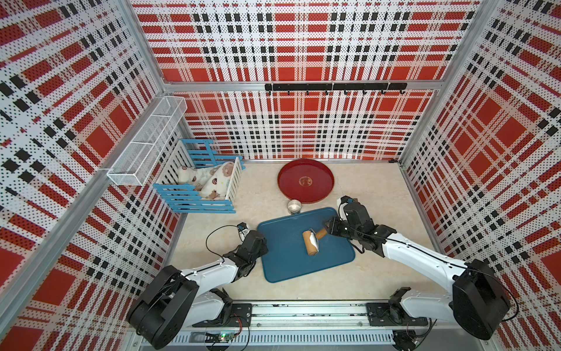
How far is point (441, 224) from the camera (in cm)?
96.7
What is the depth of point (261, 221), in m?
0.982
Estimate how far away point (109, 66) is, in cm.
66.7
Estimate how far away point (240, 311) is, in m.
0.752
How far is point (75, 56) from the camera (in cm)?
56.3
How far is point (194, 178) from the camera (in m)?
1.089
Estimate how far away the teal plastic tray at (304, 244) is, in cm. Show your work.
Actual size ≈ 27.9 cm
Opposite edges: (298, 213), (311, 275)
Size in pixels = sqrt((311 - 298)^2 + (275 - 213)^2) = 63 px
Focal length ≈ 210 px
Distance from the camera = focal length * actual size / size in pixels = 210 * 27.9 / 63 = 93.0 cm
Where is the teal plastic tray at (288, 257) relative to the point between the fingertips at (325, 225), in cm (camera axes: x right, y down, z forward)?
-15.1, 13.6, 1.9
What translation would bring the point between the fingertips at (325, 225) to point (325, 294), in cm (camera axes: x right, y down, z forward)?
-1.0, 25.1, -5.1
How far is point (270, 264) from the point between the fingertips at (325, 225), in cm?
27.3
